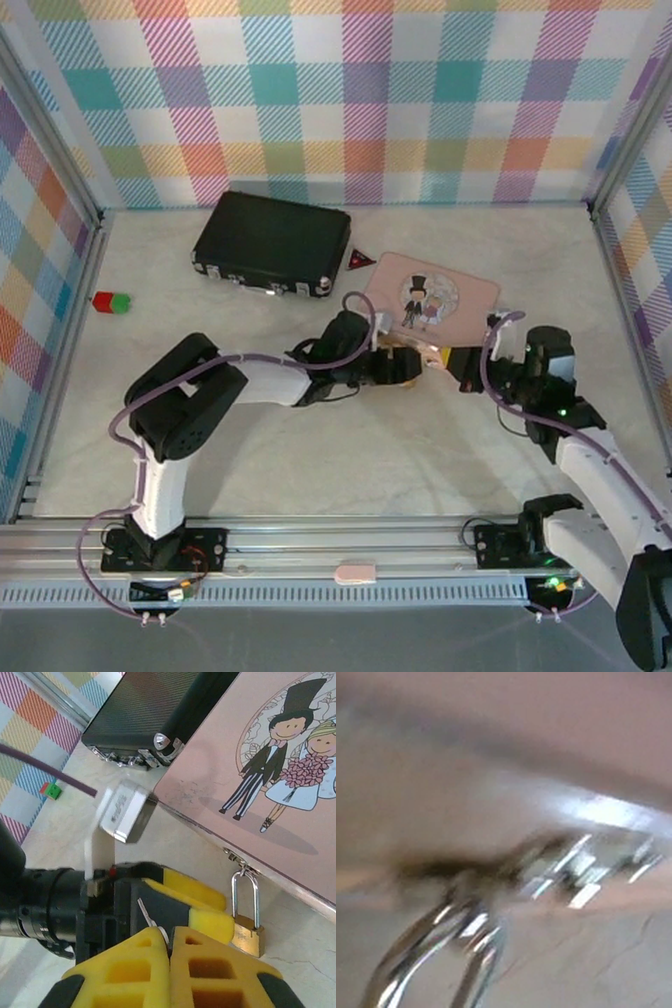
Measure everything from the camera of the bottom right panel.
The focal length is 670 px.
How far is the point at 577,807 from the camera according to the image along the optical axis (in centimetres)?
6.4

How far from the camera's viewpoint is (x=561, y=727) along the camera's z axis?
0.193 ft

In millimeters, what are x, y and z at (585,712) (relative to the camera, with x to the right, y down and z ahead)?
(7, -12, 62)

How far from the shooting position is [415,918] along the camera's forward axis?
6.03 inches

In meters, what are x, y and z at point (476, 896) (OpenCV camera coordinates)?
(-0.003, 0.007, 0.083)

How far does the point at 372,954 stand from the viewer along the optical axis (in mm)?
143

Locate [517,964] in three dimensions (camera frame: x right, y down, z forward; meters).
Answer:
(0.004, 0.033, 0.176)

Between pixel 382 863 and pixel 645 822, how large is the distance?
0.104ft

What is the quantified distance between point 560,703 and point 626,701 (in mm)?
12

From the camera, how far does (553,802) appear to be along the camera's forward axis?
0.203ft

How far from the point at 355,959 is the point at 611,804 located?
0.293ft

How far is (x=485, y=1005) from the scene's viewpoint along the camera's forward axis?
0.540 feet

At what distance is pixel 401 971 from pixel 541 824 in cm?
3.7

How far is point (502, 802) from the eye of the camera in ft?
0.198

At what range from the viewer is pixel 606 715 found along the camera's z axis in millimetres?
65

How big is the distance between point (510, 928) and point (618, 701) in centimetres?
11.7

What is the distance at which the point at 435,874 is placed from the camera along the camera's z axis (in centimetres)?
8.7
